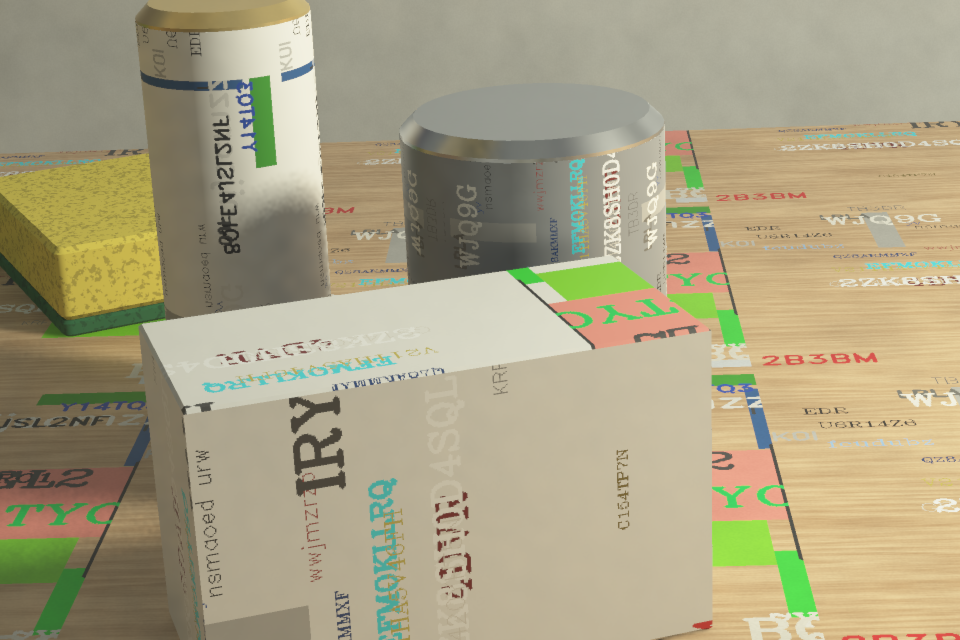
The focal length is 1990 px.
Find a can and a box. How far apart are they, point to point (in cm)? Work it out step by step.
Can: at (233, 153), depth ≈ 59.5 cm
Box: at (438, 462), depth ≈ 45.9 cm
Offset across the image ≈ 10.4 cm
Depth offset = 59.5 − 45.9 = 13.6 cm
Straight-line distance = √(offset across the image² + depth offset²) = √(10.4² + 13.6²) = 17.1 cm
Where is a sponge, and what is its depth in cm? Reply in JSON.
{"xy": [84, 243], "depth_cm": 71.6}
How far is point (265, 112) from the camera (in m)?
0.595
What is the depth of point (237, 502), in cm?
44.6
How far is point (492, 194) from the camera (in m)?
0.527
